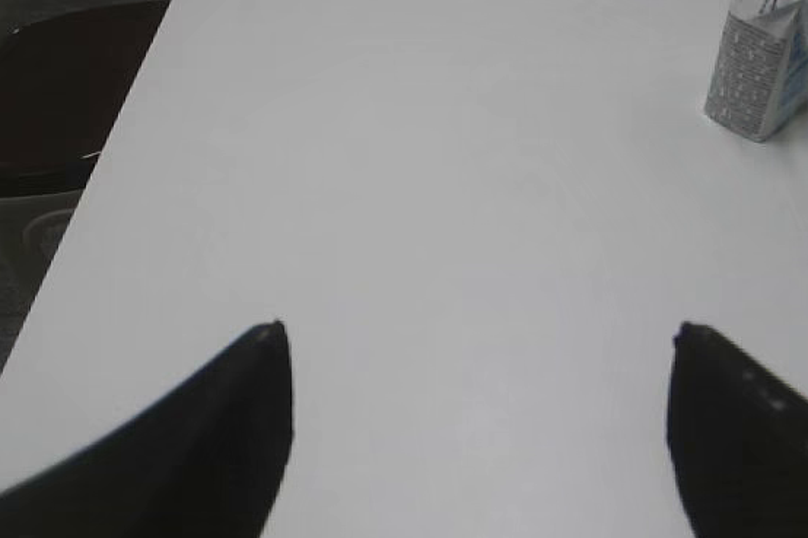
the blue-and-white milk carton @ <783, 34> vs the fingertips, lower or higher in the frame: higher
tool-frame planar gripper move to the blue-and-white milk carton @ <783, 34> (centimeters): right by 15.3, then up by 1.9
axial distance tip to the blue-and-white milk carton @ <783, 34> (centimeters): 26.0
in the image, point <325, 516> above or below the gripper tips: below
